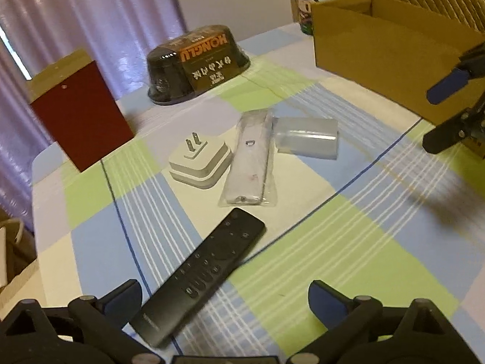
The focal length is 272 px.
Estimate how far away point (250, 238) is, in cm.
24.6
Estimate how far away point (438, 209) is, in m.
0.223
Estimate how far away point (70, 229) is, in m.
0.316
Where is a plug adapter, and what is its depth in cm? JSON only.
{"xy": [200, 162], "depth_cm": 29.5}
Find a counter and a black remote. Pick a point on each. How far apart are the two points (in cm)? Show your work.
Counter: pixel (323, 260), depth ≈ 23.0 cm
Black remote: pixel (200, 275), depth ≈ 23.2 cm
Gap across the image ≈ 11.0 cm
Depth gap = 23.2 − 23.0 = 0.2 cm
Total distance = √(gap across the image² + depth gap²) = √(11.0² + 0.2²) = 11.0 cm
